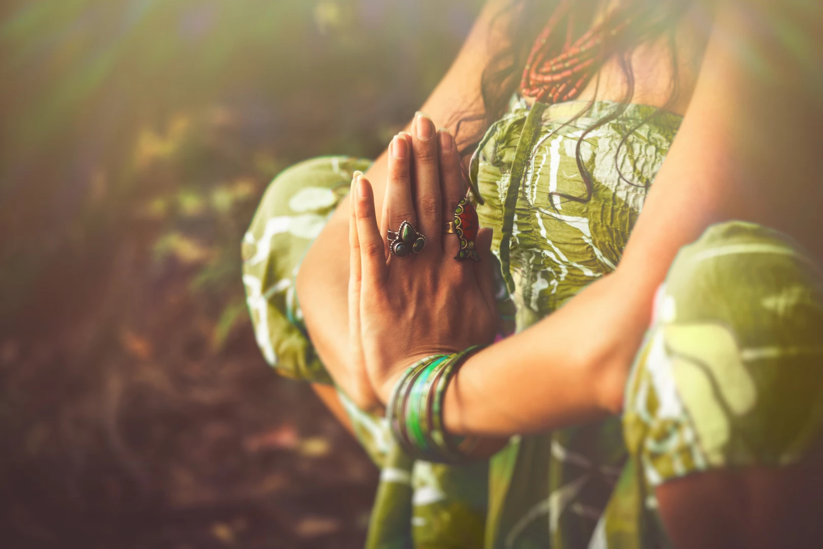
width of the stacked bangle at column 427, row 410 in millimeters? 65
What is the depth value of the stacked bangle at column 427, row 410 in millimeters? 425
